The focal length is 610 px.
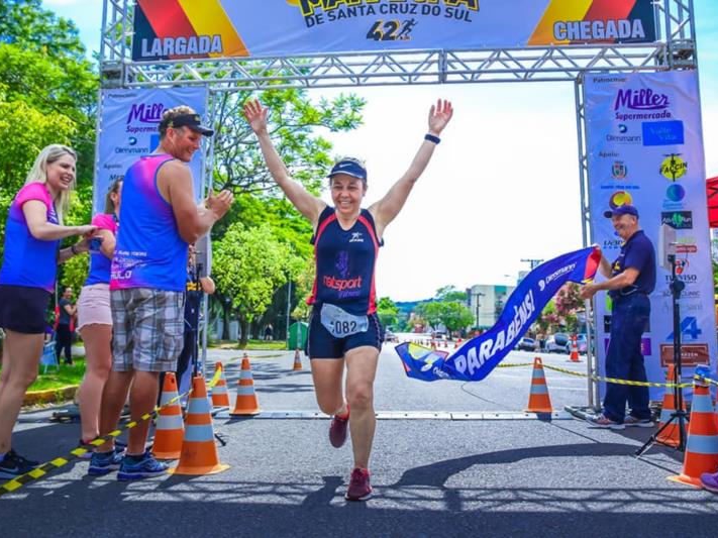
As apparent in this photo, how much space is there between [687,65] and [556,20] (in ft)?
5.67

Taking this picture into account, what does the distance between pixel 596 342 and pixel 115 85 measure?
23.4 ft

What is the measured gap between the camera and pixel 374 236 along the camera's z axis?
4.11m

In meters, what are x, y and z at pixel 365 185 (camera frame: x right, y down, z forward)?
(0.04, -0.57, 4.20)

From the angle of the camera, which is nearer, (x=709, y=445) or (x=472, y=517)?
(x=472, y=517)

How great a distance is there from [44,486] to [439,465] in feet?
8.96

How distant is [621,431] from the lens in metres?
6.29

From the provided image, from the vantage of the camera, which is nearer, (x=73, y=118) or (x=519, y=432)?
(x=519, y=432)

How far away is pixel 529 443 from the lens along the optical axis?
5.60 m

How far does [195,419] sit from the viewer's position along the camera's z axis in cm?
446

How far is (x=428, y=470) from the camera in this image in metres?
4.45

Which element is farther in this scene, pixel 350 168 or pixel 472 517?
pixel 350 168

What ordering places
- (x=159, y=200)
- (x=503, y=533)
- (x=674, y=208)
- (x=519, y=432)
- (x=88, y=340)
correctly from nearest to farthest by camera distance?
(x=503, y=533)
(x=159, y=200)
(x=88, y=340)
(x=519, y=432)
(x=674, y=208)

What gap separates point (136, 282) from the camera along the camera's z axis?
3811 millimetres

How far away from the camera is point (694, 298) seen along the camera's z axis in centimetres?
754

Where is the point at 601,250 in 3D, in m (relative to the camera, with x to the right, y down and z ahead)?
(2.89, -0.22, 7.34)

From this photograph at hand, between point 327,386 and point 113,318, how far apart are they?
4.78ft

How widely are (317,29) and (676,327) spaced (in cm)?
576

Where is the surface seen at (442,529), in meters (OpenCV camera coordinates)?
(0.42, 1.31, 3.09)

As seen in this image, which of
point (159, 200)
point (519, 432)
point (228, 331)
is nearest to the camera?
point (159, 200)

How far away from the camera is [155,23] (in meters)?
8.29

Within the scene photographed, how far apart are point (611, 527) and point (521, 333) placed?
259 centimetres

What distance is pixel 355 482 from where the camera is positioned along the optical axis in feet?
11.9
